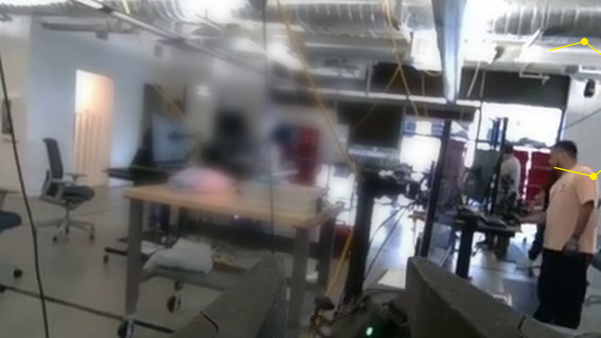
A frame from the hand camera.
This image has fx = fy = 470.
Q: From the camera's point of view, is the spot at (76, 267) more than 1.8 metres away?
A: yes
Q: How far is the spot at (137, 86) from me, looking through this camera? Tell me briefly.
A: Around 5.54 metres.
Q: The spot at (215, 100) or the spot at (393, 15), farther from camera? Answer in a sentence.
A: The spot at (215, 100), it's more distant.
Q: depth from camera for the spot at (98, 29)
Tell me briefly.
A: 5.28 metres, roughly.
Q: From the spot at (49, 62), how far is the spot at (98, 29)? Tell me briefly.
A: roughly 0.68 metres
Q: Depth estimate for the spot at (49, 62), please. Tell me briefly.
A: 5.34 metres, roughly.
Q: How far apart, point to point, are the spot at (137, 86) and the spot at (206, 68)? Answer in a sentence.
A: They're about 0.83 metres apart.
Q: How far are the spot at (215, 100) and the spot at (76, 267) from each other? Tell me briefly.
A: Estimated: 2.37 metres.
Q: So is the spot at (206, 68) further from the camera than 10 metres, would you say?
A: no
